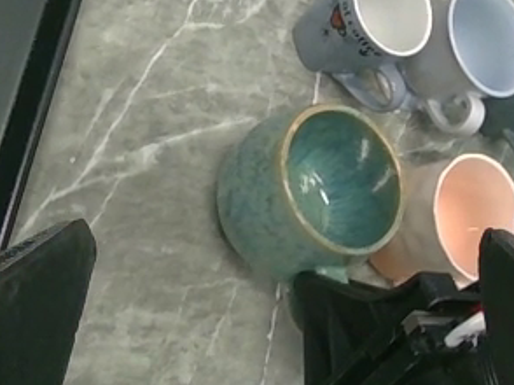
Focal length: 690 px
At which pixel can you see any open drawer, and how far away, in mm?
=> No open drawer in view, so I can't say.
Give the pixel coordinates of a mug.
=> (313, 186)
